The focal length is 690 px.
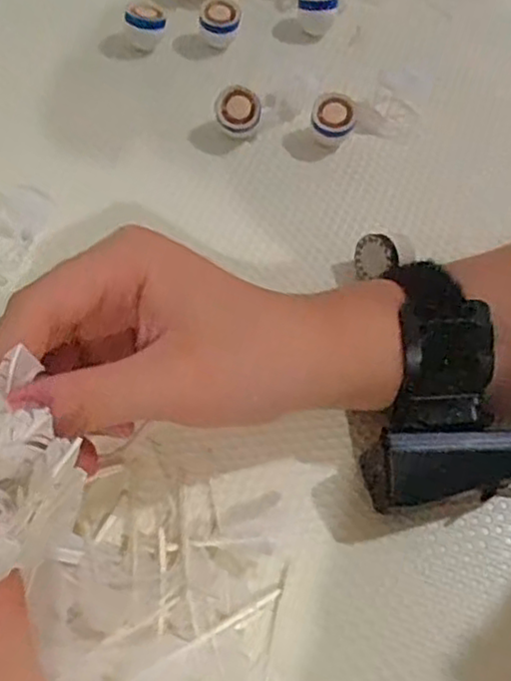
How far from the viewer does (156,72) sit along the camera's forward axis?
1.447 feet

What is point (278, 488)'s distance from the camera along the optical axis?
0.310 metres

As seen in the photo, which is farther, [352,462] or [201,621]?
[352,462]

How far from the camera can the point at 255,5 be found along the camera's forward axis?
484mm

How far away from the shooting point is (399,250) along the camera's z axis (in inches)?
14.26

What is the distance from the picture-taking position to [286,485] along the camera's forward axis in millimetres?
311

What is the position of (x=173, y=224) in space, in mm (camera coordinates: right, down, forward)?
(-46, -65, 389)

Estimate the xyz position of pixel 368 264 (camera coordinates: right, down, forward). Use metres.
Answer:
(0.059, -0.039, 0.365)

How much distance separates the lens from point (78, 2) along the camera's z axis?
0.507m

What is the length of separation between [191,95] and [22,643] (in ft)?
1.095

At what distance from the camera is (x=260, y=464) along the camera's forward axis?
0.316 m

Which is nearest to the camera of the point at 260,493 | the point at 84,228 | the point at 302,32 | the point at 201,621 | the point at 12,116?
the point at 201,621

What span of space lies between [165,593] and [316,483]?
0.085 m

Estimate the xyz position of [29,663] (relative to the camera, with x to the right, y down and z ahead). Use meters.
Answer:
(-0.069, 0.098, 0.206)

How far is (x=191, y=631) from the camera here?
26.5 cm

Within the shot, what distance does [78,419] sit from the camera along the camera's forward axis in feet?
0.748

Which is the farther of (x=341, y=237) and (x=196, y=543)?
(x=341, y=237)

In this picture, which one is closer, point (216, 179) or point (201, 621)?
point (201, 621)

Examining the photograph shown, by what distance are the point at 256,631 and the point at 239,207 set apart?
0.228 meters

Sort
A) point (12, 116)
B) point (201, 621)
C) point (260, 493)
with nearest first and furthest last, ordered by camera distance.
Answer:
point (201, 621) < point (260, 493) < point (12, 116)

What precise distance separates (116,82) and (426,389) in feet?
0.927

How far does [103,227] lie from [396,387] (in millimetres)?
184

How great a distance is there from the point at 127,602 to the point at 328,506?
3.82 inches
